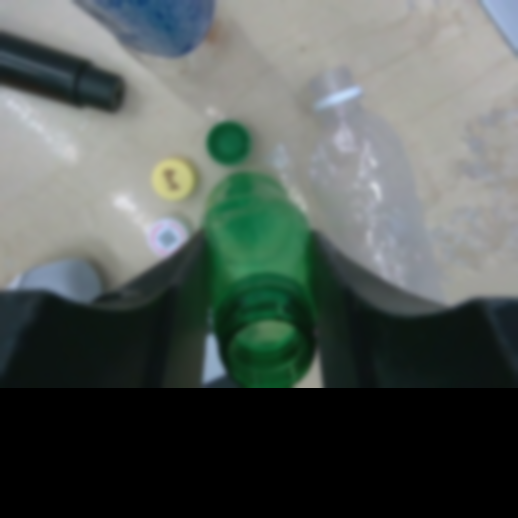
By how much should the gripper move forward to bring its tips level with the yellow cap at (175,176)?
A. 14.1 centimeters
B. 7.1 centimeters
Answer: B.
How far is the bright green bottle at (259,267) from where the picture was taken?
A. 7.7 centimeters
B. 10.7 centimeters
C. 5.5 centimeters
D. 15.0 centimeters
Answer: B.
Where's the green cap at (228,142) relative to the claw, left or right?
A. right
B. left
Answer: B.
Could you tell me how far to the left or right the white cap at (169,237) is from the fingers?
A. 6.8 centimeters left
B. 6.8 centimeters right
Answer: A.
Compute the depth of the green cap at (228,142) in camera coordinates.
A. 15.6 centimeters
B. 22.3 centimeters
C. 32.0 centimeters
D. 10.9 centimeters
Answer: B.
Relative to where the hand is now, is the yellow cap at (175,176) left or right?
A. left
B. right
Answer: A.
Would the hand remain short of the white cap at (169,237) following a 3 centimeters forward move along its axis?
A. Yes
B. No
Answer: A.
